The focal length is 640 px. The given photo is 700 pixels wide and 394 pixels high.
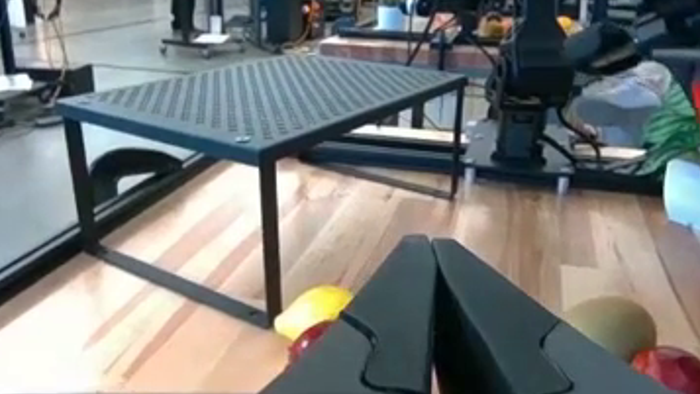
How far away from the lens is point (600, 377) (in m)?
0.061

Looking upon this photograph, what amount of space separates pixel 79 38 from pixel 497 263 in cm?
489.5

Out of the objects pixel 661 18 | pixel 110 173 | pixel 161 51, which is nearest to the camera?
pixel 661 18

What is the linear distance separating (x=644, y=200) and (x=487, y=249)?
0.245 metres

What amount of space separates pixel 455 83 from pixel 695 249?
0.927ft

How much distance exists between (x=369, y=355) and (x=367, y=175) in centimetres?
72.4

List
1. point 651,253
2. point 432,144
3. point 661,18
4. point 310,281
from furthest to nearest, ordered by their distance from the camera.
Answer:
point 432,144
point 651,253
point 310,281
point 661,18

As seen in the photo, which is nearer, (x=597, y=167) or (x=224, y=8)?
(x=597, y=167)

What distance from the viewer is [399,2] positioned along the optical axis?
2440 millimetres

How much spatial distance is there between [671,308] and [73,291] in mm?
475

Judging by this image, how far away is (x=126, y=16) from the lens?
501.0cm

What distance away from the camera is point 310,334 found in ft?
1.301

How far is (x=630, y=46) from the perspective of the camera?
0.474m

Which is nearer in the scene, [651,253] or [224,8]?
[651,253]

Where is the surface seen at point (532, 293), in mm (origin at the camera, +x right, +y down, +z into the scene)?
(150, 79, 521)

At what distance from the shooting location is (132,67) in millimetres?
4264

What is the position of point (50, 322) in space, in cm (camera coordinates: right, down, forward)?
(-21.7, 9.0, 47.1)

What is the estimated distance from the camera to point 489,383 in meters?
0.070

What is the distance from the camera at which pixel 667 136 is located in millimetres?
599

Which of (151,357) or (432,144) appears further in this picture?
(432,144)

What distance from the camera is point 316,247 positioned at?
23.62 inches

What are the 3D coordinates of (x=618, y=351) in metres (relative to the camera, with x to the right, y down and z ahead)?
(0.165, 0.095, 0.386)
